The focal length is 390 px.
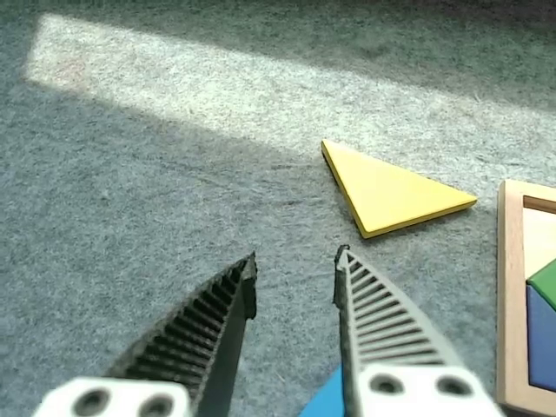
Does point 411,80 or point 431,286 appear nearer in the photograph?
point 431,286

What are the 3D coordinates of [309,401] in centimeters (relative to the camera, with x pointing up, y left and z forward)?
(-8.3, -1.4, 16.9)

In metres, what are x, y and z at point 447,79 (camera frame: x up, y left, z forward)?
(0.091, -0.120, 0.279)

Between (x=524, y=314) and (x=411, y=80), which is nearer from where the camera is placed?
(x=524, y=314)

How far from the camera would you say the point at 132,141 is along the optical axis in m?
0.25

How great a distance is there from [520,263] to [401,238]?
59 mm

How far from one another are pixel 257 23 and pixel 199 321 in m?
0.28

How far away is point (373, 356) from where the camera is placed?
85 mm

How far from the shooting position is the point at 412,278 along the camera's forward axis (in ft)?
0.67

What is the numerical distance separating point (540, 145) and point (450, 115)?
58mm

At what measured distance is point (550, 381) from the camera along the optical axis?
171 mm

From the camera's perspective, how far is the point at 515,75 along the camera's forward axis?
0.921 ft

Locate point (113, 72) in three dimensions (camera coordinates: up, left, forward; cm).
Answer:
(9.9, 12.0, 28.7)

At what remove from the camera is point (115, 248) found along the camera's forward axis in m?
0.22

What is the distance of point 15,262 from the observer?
213 millimetres

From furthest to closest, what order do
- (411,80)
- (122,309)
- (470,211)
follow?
(411,80) → (470,211) → (122,309)

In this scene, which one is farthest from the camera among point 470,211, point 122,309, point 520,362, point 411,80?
point 411,80

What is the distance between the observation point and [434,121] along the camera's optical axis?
0.26m

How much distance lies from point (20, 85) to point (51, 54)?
36 mm

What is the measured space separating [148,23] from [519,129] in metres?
0.28

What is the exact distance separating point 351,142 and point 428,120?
2.18 inches

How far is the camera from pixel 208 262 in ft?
0.69

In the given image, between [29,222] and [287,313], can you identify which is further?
[29,222]
